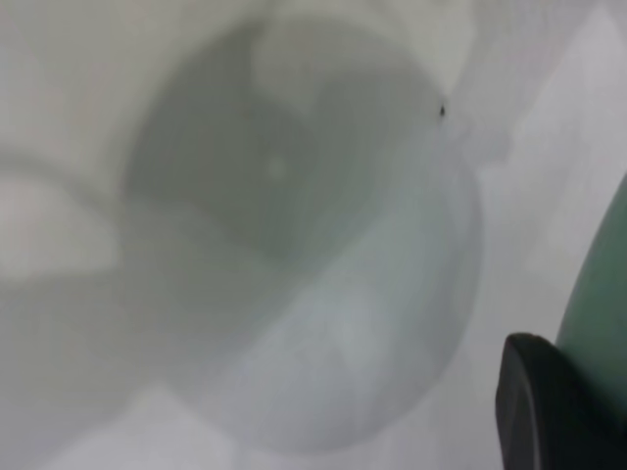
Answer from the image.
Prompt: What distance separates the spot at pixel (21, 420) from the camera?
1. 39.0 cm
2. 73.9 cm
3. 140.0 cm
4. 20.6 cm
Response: 4. 20.6 cm

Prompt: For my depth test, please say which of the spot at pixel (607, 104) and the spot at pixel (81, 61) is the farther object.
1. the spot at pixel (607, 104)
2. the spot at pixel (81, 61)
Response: 1. the spot at pixel (607, 104)

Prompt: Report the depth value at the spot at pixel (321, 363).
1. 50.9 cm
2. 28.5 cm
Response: 2. 28.5 cm

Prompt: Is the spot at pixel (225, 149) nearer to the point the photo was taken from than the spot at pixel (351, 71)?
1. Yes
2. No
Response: 1. Yes

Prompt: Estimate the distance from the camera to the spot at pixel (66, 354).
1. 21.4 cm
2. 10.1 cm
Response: 1. 21.4 cm

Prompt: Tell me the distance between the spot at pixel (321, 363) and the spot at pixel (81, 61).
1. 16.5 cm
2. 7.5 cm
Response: 1. 16.5 cm

